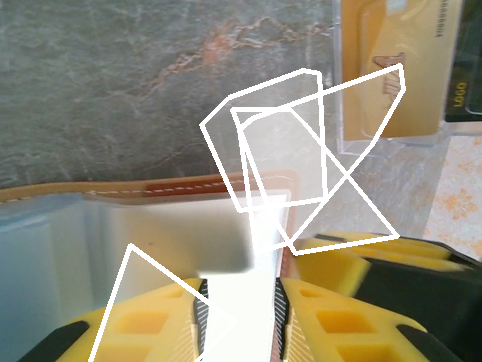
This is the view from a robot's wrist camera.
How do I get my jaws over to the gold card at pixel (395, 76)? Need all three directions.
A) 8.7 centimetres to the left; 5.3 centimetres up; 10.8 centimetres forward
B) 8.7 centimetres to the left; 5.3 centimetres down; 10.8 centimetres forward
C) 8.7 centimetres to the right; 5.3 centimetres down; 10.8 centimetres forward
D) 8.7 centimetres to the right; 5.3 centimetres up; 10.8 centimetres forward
D) 8.7 centimetres to the right; 5.3 centimetres up; 10.8 centimetres forward
